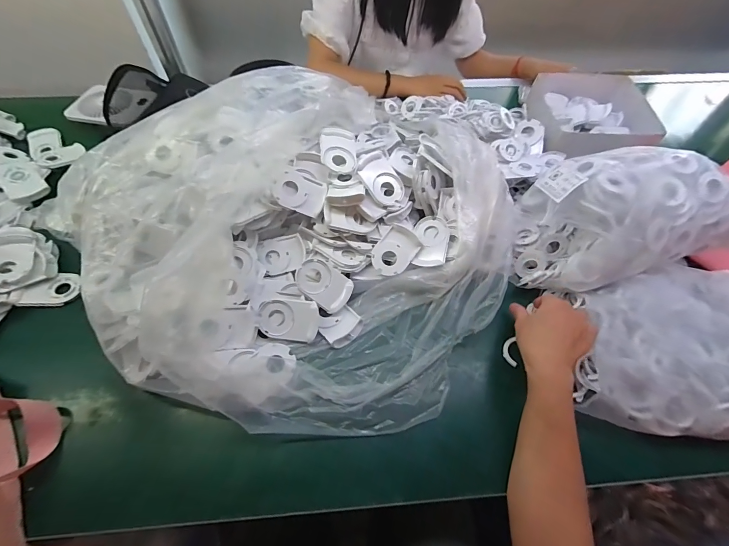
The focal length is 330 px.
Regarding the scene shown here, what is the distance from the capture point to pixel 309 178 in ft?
1.669

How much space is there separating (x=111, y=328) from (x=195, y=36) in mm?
1580

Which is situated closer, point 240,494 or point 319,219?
point 240,494

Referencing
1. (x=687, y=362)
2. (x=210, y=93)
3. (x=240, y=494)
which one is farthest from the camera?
(x=210, y=93)

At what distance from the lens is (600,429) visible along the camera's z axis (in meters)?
0.530

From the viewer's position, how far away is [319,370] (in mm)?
437

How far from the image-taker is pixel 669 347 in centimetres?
42.2

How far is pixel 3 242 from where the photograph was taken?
50.0 centimetres

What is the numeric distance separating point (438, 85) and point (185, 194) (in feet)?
2.222

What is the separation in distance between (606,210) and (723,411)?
0.883 feet

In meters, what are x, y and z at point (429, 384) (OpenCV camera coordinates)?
(0.085, 0.147, 0.434)

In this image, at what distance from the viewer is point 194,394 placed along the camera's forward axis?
1.298 feet

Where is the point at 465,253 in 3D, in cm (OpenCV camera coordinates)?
(15.0, -2.9, 48.8)

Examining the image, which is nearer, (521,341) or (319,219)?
(521,341)

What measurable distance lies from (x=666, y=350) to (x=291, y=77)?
74.4 centimetres

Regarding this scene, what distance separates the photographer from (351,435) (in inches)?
15.77

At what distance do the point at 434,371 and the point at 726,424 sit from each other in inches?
13.06

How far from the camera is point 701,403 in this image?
15.35 inches

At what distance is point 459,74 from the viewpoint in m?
1.037

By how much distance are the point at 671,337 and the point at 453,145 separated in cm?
41.0

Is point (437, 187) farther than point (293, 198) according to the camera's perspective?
Yes

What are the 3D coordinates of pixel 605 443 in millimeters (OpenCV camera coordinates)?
(380, 269, 518)

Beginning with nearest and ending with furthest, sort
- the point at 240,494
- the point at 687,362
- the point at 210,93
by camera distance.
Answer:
1. the point at 240,494
2. the point at 687,362
3. the point at 210,93
